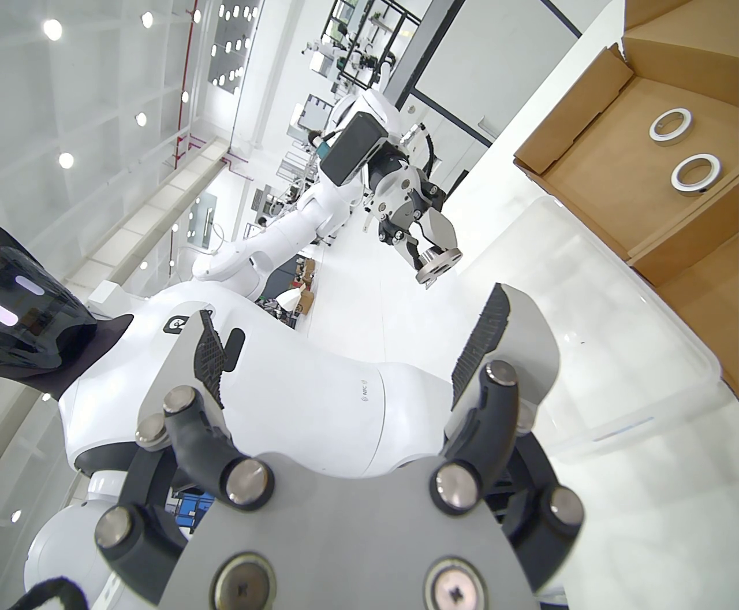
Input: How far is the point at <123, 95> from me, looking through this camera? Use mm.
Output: 3698 millimeters.
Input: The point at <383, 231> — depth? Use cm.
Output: 35.0 centimeters.
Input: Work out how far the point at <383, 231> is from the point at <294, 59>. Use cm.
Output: 517.0 centimeters.
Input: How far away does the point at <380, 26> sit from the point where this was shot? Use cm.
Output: 373.5 centimeters.
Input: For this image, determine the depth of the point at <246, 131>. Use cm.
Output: 471.1 centimeters.
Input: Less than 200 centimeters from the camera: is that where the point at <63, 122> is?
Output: No.
